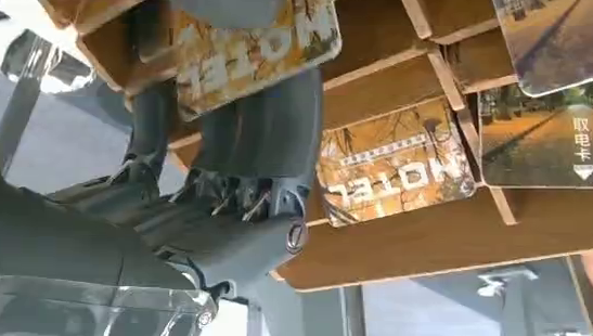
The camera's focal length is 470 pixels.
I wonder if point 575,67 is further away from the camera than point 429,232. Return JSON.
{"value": false}
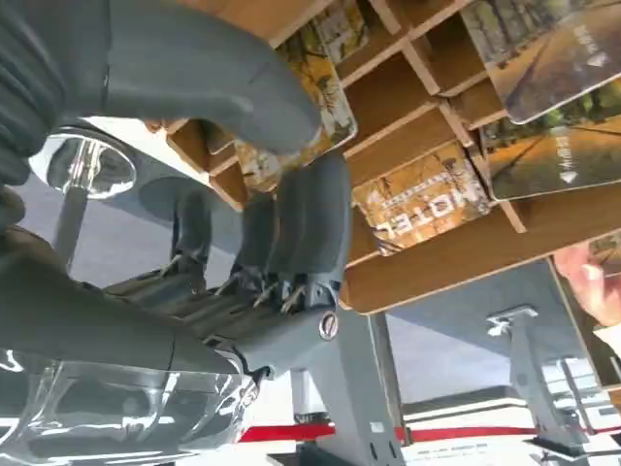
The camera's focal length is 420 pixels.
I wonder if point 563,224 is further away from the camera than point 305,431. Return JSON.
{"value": false}
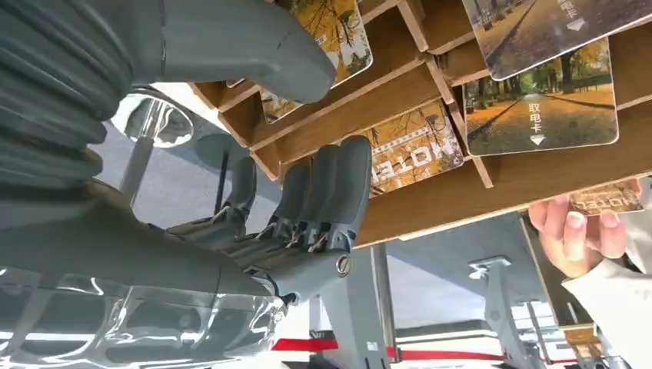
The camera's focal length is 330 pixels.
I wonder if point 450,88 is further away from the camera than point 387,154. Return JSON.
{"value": false}
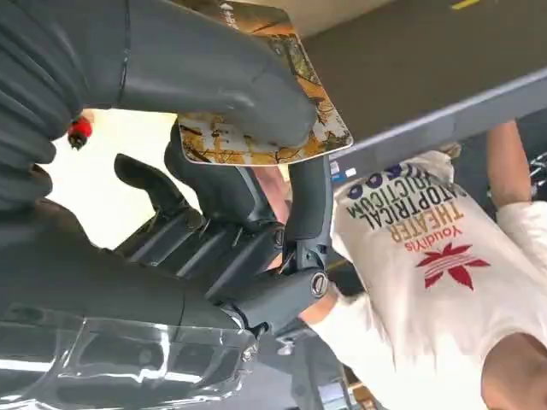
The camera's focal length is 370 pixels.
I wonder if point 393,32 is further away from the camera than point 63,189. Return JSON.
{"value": false}
